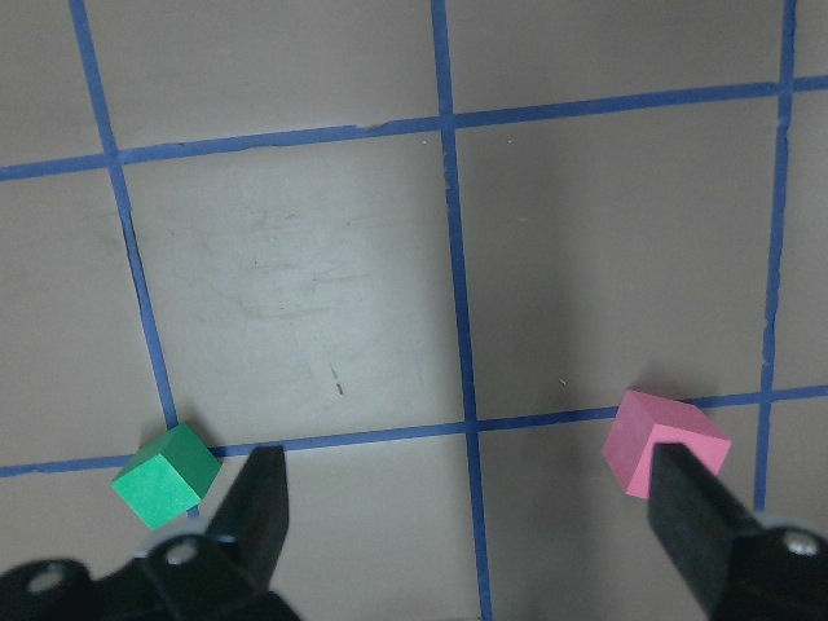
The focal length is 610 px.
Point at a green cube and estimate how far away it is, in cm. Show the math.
Pixel: (168, 478)
Endpoints: (143, 447), (192, 506)
Size in pixels = sqrt((192 - 143)^2 + (506 - 447)^2) = 77 px
Real size ≈ 6.0 cm
Depth = focal length * real size / size in pixels = 610 * 6.0 / 77 = 47.5 cm
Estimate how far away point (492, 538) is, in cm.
52.1
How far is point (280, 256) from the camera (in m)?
0.45
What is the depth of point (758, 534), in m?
0.10
